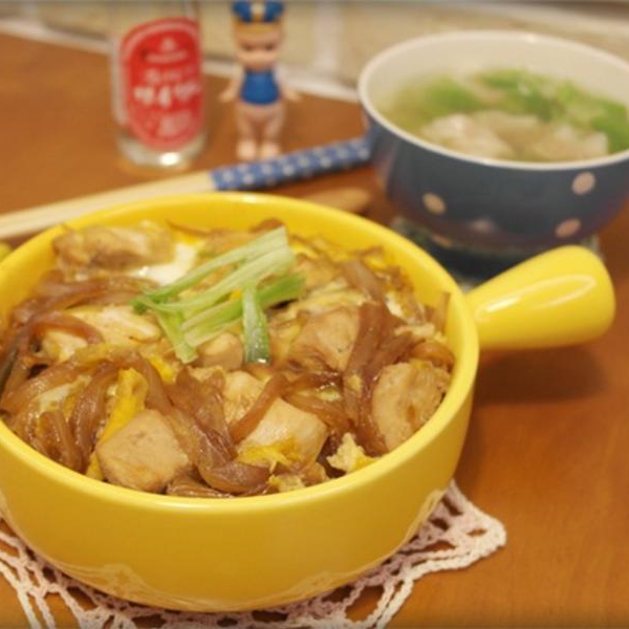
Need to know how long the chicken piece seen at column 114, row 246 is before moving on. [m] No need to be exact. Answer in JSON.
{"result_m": 0.04}
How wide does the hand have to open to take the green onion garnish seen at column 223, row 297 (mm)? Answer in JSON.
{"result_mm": 37}
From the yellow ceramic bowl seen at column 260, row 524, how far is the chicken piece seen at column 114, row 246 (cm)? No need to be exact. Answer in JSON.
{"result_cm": 13}
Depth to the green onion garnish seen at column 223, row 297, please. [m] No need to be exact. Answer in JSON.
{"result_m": 0.47}
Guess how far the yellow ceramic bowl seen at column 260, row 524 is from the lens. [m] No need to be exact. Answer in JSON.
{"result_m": 0.40}
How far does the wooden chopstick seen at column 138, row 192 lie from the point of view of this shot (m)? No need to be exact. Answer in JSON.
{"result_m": 0.60}
